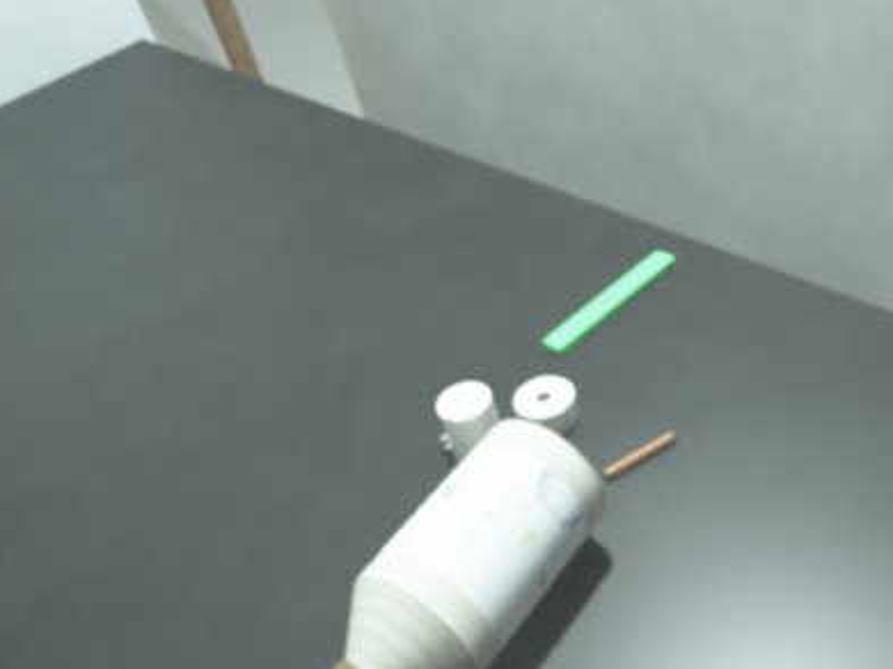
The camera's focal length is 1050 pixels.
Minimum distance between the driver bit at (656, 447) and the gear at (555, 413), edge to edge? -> 39 millimeters
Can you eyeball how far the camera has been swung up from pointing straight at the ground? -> 55 degrees
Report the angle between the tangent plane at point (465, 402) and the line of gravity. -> 90 degrees
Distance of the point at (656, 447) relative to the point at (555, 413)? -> 54 millimeters
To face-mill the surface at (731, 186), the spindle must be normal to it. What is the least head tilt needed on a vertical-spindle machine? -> 90 degrees
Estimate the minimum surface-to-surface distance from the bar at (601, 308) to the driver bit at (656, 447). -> 93 millimeters
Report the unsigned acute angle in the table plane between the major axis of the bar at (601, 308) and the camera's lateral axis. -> 40 degrees
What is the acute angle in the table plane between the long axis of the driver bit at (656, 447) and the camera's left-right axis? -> 26 degrees
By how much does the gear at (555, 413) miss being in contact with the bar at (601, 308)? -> 33 millimeters
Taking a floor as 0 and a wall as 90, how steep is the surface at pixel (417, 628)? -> 48 degrees
